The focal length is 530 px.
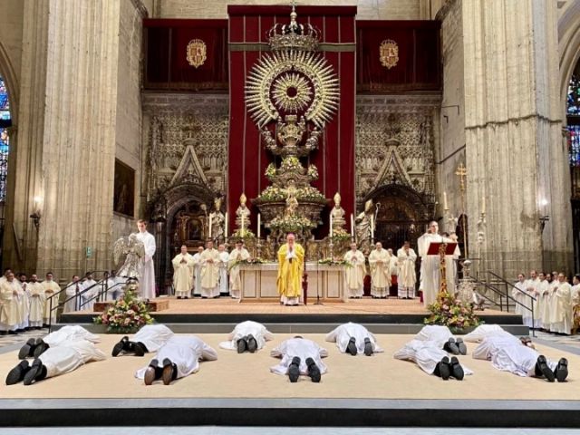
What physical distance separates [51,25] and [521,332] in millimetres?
14355

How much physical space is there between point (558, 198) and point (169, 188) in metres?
13.6

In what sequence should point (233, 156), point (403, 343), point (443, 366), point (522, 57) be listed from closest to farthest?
point (443, 366), point (403, 343), point (522, 57), point (233, 156)

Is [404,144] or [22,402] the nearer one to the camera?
[22,402]

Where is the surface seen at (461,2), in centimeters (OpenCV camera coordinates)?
(581, -728, 1798)

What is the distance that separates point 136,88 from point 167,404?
695 inches

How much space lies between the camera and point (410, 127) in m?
21.8

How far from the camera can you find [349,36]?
2034 centimetres

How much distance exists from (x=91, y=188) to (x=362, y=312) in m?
9.34

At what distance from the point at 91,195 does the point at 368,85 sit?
11.5 m

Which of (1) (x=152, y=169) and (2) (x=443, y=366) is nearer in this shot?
(2) (x=443, y=366)

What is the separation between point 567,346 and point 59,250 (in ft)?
41.0

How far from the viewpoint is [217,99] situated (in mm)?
21516

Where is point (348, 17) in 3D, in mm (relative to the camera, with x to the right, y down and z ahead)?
(2241, -7660, 20375)

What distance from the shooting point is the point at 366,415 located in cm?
508

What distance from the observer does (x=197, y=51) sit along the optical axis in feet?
70.0

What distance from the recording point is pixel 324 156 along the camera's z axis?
19859mm

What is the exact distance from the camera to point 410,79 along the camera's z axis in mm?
21250

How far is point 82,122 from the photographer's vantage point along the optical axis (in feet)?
51.8

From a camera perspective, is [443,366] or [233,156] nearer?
[443,366]

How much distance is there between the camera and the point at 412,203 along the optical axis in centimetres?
2120

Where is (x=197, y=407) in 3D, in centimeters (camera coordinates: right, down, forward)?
(-89, 182, 509)

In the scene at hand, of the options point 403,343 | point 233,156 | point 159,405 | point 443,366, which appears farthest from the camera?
point 233,156
